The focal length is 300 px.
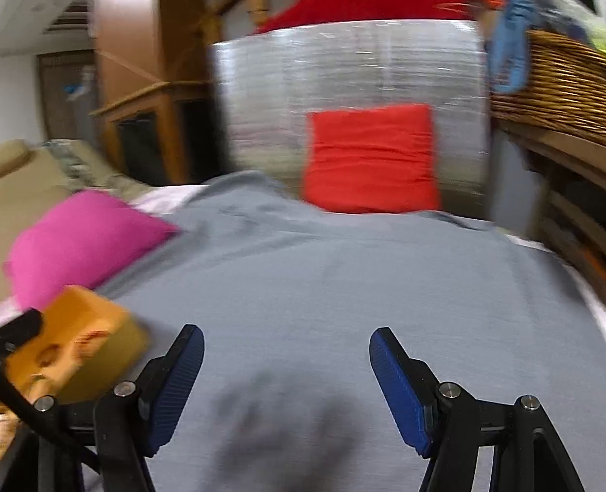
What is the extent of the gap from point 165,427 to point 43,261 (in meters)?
0.599

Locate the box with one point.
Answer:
(95, 336)

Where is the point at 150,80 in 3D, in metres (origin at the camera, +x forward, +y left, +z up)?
(0.869, 0.548, 0.610)

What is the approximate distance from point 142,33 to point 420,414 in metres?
1.262

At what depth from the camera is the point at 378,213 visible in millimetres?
793

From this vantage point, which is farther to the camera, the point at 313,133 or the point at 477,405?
the point at 313,133

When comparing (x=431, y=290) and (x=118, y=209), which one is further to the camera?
(x=118, y=209)

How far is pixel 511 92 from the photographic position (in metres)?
0.441

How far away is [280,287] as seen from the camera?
47.6 cm

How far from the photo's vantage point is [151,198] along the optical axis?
2.710 feet

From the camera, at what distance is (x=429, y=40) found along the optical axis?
719 millimetres

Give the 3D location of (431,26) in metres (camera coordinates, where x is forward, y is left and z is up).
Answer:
(0.690, -0.415, 0.687)

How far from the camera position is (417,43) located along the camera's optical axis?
74.2cm

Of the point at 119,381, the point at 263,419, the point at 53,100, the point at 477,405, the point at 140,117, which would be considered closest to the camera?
the point at 477,405

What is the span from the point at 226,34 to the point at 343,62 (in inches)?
21.81

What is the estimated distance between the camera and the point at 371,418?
0.831 ft

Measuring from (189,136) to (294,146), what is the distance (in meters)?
0.403

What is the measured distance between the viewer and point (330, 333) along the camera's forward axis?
0.367 m
